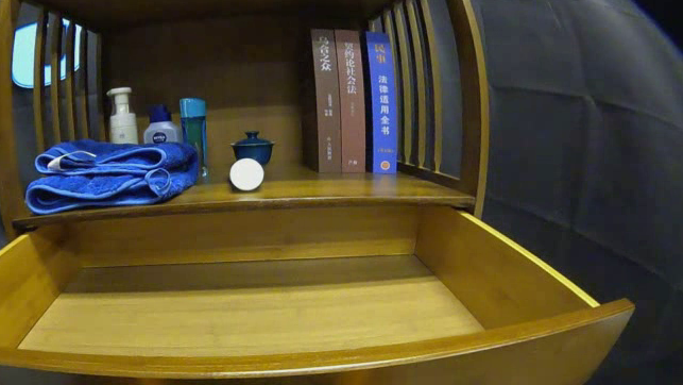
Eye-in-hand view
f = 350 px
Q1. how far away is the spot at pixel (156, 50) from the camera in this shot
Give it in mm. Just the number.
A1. 453

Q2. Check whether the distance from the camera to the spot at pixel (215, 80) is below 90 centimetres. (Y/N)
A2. Y

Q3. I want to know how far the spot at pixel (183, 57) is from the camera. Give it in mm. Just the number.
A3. 467

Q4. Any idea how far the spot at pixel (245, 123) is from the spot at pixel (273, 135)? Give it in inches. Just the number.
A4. 1.8

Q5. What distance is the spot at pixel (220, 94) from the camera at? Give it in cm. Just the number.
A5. 49.3

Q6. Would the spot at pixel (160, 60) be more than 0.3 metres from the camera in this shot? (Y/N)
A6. Y

